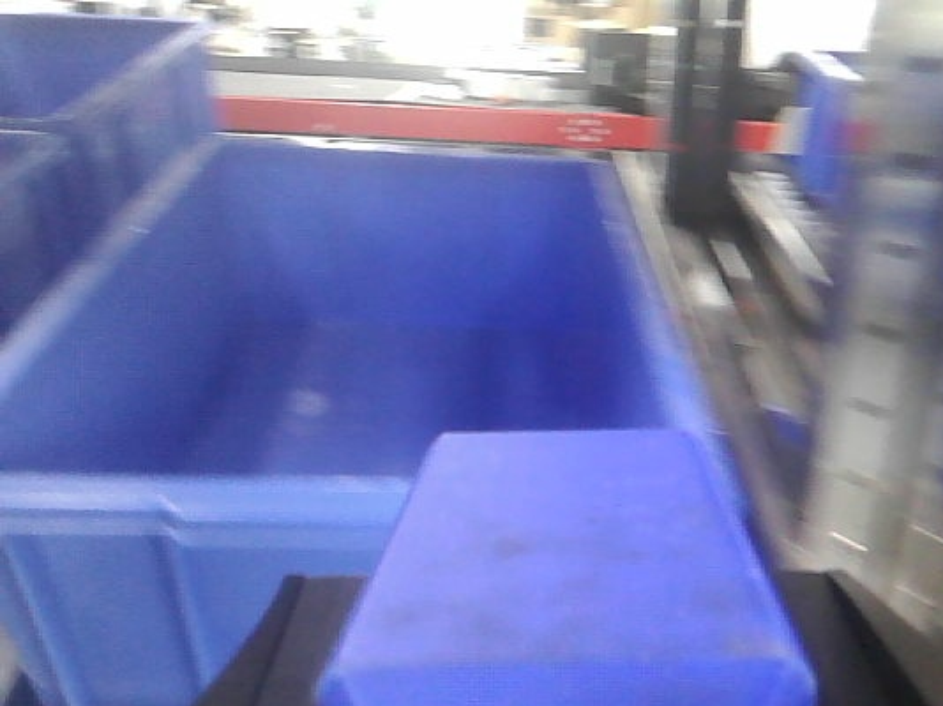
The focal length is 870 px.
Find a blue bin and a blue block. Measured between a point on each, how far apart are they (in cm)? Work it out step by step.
Blue bin: pixel (230, 392), depth ≈ 71.9 cm
Blue block: pixel (571, 666), depth ≈ 7.0 cm
Gap across the image ≈ 27.4 cm
Depth gap = 71.9 - 7.0 = 64.9 cm
Distance = √(gap across the image² + depth gap²) = √(27.4² + 64.9²) = 70.4 cm
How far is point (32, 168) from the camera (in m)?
0.690
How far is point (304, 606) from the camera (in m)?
0.100
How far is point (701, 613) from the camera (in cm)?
7.6
